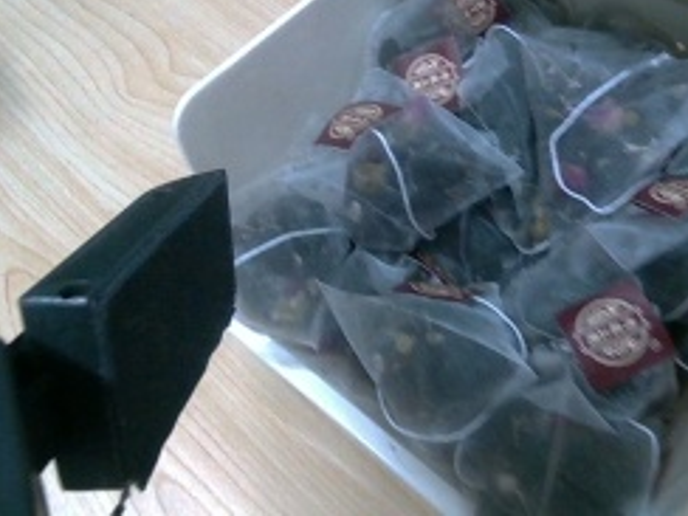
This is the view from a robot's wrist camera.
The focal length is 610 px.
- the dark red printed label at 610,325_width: 2.0 cm
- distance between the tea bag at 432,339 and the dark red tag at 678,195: 6.3 cm
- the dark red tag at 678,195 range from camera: 13.6 cm
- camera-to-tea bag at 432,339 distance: 13.5 cm
